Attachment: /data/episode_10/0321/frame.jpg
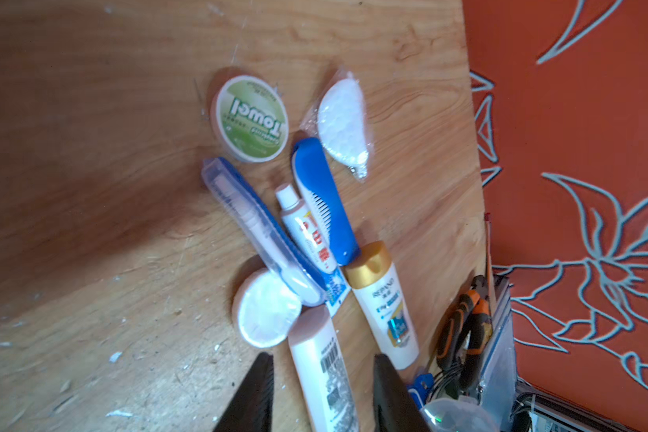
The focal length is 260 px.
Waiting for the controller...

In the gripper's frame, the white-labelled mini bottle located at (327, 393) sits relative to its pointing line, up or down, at 9.1 centimetres down.
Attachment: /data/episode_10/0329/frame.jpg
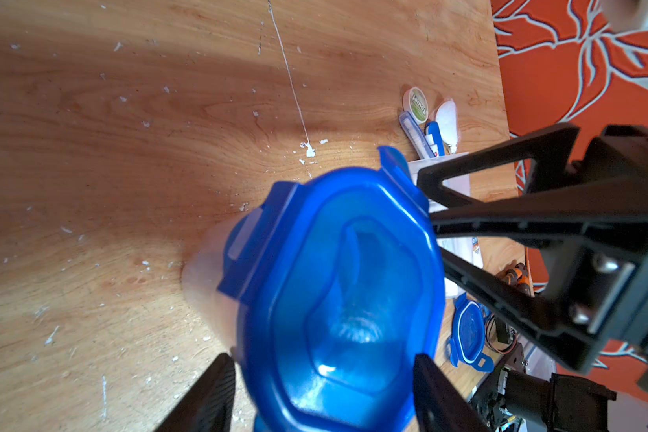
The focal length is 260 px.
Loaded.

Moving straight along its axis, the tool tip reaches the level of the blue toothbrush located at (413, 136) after 28.2 centimetres.
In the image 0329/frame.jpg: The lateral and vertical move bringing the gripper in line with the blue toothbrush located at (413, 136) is 11.0 centimetres to the right and 2.2 centimetres up.
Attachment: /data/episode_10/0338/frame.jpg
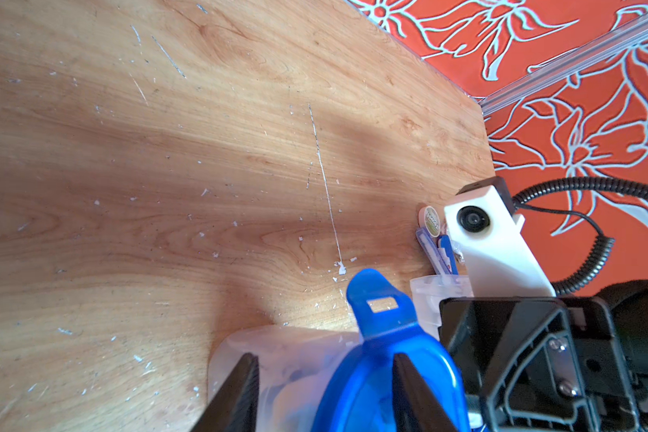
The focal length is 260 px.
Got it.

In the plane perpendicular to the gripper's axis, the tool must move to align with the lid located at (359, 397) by 1.1 centimetres to the right and 0.4 centimetres down.
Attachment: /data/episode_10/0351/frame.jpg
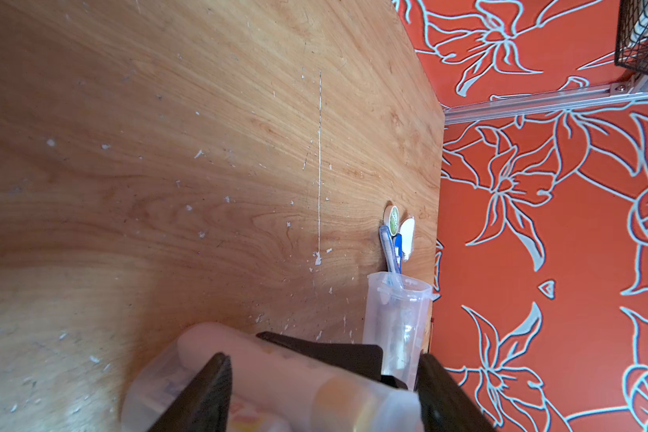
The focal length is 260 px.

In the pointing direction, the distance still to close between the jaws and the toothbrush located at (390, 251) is 26.9 centimetres.
